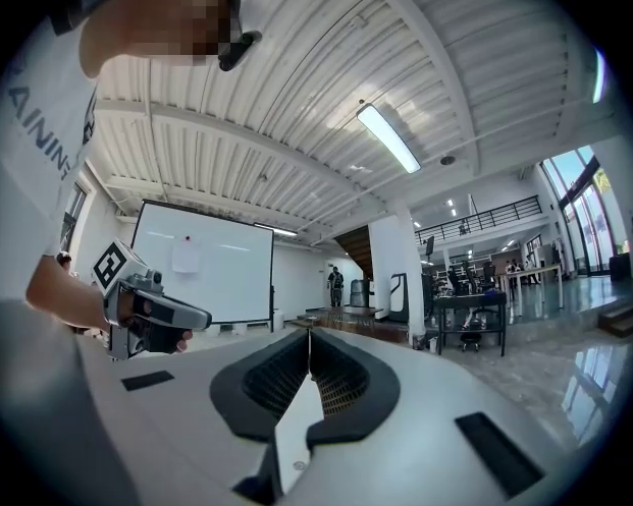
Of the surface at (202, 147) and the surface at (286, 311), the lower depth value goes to the surface at (202, 147).
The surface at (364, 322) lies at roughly 3.5 m from the camera.
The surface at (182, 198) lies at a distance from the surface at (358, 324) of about 4.8 m.
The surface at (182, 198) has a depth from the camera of 2.4 m.
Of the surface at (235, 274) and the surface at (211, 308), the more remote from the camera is the surface at (235, 274).
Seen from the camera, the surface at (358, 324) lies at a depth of 3.4 m.
